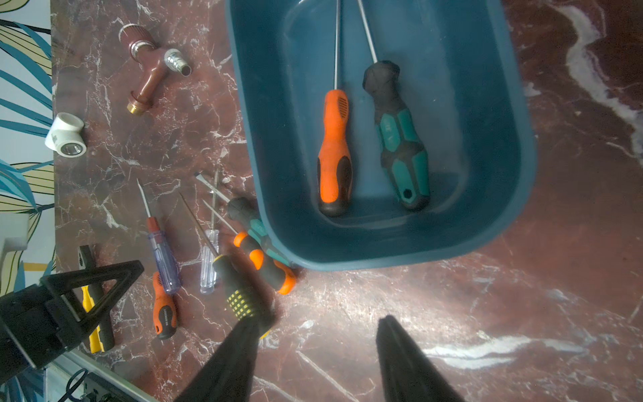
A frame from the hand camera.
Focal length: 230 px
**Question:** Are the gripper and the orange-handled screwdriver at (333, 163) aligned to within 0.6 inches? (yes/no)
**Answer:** No

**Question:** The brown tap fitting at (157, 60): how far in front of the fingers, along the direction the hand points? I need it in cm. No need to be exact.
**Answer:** 28 centimeters

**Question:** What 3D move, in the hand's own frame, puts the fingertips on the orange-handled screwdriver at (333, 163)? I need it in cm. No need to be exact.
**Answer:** Right 1 centimeter / up 3 centimeters / forward 12 centimeters

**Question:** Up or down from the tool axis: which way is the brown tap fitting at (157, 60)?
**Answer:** Up

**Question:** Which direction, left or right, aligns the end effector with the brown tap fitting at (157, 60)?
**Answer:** Left

